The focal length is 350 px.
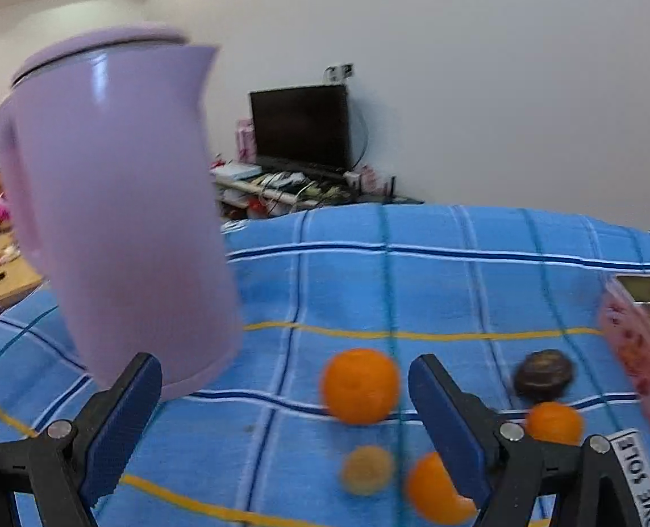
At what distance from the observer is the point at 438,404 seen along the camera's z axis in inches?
3.59

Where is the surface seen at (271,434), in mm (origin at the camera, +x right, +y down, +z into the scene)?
(-28, 97, 179)

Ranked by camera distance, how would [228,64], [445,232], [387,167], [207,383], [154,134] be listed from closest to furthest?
[154,134] < [207,383] < [445,232] < [387,167] < [228,64]

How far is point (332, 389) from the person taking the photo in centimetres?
18.3

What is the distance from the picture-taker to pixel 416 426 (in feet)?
0.603

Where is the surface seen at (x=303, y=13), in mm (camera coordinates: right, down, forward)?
(-79, -1423, 1617)

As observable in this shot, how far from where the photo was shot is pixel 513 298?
27.4cm

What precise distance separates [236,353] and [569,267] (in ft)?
1.037

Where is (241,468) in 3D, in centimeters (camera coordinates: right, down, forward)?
(-4.1, 10.9, 15.8)

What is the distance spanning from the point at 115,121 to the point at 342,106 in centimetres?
159.8

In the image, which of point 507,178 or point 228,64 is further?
point 228,64

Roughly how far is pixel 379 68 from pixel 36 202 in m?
1.654

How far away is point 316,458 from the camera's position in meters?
0.167

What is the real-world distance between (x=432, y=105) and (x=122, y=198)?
1495mm

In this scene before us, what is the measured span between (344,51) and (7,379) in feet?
6.106

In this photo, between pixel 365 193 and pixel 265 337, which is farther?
pixel 365 193

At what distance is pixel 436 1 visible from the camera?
1111 millimetres

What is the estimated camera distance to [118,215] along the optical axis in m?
0.156

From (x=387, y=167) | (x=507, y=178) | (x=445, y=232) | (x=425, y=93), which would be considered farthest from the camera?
(x=387, y=167)

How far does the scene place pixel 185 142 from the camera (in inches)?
6.85

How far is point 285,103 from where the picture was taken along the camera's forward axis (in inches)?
71.71

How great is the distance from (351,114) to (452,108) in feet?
1.897

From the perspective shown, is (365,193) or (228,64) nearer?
(365,193)
